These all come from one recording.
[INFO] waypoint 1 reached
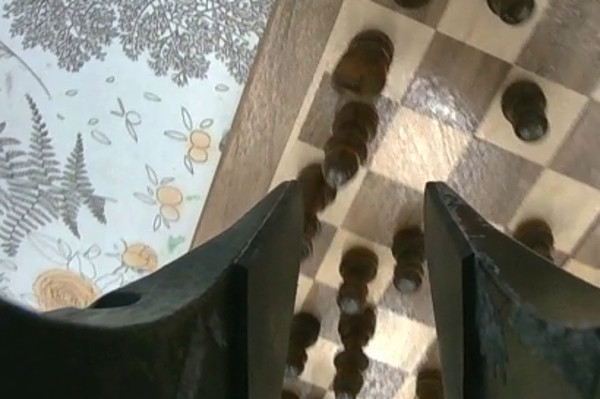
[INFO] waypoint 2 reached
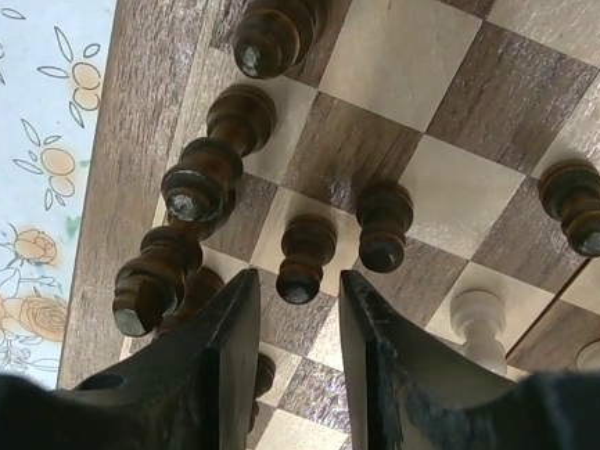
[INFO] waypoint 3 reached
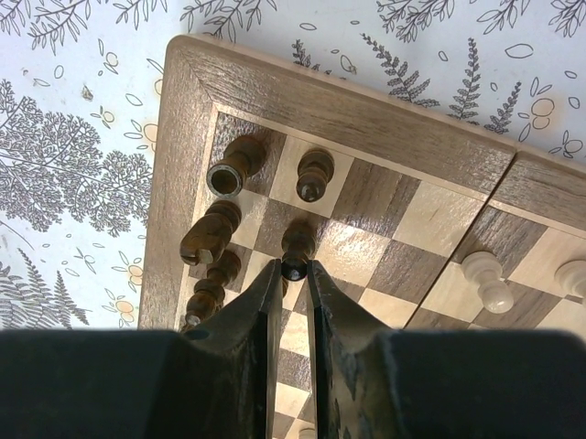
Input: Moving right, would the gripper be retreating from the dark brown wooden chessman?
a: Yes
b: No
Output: a
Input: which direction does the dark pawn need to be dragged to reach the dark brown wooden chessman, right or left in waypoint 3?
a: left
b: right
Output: a
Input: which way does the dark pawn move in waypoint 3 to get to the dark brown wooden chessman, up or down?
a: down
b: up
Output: a
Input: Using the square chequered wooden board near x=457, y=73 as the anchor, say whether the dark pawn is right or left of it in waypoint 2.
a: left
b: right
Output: b
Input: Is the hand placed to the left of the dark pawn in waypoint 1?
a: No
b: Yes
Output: b
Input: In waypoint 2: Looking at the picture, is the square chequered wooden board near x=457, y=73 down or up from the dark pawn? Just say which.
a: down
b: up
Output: b
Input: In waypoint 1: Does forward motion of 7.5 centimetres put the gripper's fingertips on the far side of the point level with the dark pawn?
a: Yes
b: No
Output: a
